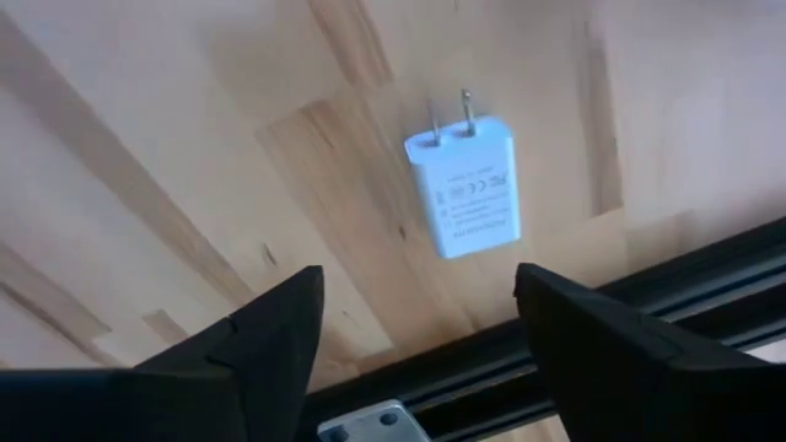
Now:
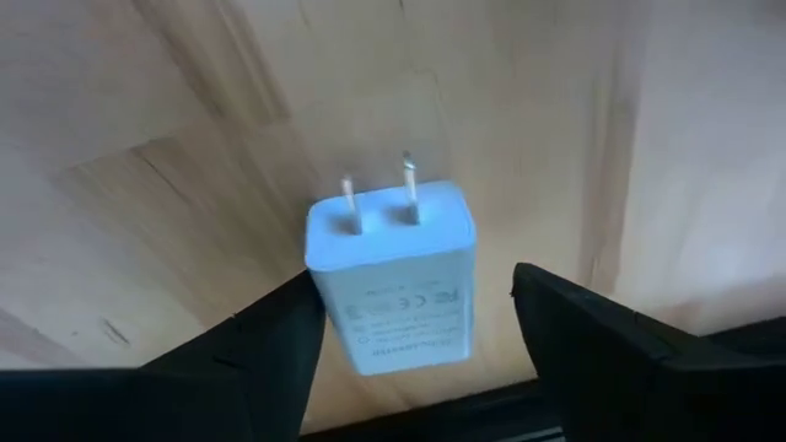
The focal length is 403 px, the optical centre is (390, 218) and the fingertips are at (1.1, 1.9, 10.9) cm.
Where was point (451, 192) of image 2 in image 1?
[494, 119]
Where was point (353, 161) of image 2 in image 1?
[431, 106]
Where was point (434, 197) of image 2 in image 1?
[484, 121]
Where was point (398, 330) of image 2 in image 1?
[469, 213]
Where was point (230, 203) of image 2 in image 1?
[356, 145]
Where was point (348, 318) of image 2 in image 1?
[437, 204]
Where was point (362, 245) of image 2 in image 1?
[441, 150]
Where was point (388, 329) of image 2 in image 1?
[462, 212]
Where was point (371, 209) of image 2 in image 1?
[445, 133]
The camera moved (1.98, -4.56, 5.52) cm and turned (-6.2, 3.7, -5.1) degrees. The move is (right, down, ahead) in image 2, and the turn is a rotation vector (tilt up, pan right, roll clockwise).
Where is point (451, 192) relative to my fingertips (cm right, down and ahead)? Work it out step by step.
In image 1: (494, 119)
Lens distortion: small
With the camera's turn undone = (494, 119) rotated by (6.2, -3.7, 5.1) degrees = (480, 82)
Parallax in y = 82 - 192 = -110 px
Pixels from centre = 82 - 218 = -136 px
Depth = (focal length * move down - pixels from centre * move ahead) / parallax = (403 * (-4.56) - (-136) * 5.52) / (-110) = (-1837.68 - (-750.72)) / (-110) = -1086.96 / (-110) = 9.9 cm
Right of the camera = (x - centre x) * depth / focal length = (451 - 390) * 9.9 / 403 = 1.5 cm
Down from the camera = (y - centre y) * depth / focal length = (192 - 218) * 9.9 / 403 = -0.6 cm
From the fingertips = (right, down, depth) - fingertips = (1.5, -0.6, 9.9) - (1.1, 1.9, 10.9) = (0.4, -2.5, -1.0) cm
Between the fingers? no
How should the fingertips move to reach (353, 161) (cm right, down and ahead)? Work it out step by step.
In image 1: (431, 106)
Lens distortion: small
With the camera's turn undone = (431, 106) rotated by (6.2, -3.7, 5.1) degrees = (418, 61)
Parallax in y = 61 - 161 = -100 px
Pixels from centre = 61 - 218 = -157 px
Depth = (focal length * move down - pixels from centre * move ahead) / parallax = (403 * (-4.56) - (-157) * 5.52) / (-100) = (-1837.68 - (-866.64)) / (-100) = -971.04 / (-100) = 9.7 cm
Right of the camera = (x - centre x) * depth / focal length = (353 - 390) * 9.7 / 403 = -0.9 cm
Down from the camera = (y - centre y) * depth / focal length = (161 - 218) * 9.7 / 403 = -1.4 cm
From the fingertips = (right, down, depth) - fingertips = (-0.9, -1.4, 9.7) - (1.1, 1.9, 10.9) = (-2.0, -3.3, -1.2) cm
Between the fingers? no
